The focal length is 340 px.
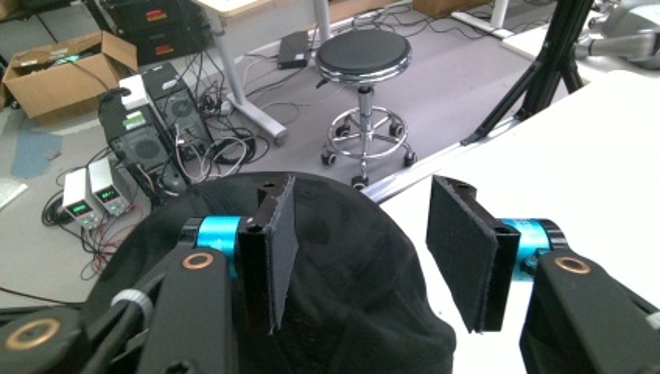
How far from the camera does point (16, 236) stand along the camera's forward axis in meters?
1.35

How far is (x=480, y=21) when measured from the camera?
2193 millimetres

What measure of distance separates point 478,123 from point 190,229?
1651 millimetres

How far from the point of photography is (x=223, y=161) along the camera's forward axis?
1526mm

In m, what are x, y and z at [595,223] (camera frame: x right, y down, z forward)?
(0.321, 0.044, 0.405)

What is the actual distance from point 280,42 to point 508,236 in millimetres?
2423

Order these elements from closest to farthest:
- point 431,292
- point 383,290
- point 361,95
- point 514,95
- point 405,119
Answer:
point 383,290
point 431,292
point 361,95
point 514,95
point 405,119

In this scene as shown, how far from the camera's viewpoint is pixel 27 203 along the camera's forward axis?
1.48 m

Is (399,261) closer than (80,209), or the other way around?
(399,261)

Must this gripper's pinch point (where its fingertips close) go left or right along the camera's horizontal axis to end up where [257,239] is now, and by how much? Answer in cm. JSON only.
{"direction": "left", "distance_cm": 2.5}

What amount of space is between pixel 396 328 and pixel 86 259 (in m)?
1.45

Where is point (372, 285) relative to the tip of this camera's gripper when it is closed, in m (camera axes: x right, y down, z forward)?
(0.009, 0.035, 0.033)

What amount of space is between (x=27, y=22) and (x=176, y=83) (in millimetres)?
1548

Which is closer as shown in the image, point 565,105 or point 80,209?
point 565,105

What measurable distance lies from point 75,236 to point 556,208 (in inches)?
62.14

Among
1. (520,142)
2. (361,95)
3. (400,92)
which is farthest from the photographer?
(400,92)

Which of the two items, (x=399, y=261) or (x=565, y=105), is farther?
(x=565, y=105)

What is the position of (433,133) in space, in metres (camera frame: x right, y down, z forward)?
(0.467, -0.243, 1.528)

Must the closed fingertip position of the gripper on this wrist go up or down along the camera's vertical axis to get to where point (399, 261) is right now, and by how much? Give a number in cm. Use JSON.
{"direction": "down", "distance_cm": 2.8}

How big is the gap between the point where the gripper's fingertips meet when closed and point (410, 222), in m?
0.36

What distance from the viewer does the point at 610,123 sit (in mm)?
522

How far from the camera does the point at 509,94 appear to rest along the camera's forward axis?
4.498 feet

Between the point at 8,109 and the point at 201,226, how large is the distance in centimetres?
281.9

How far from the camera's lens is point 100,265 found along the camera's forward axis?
1214mm

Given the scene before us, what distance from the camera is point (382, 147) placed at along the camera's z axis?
142.2 centimetres

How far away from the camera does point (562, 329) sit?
5.4 centimetres

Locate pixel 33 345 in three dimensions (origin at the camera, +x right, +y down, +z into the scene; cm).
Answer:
(-4.0, 2.2, 4.6)
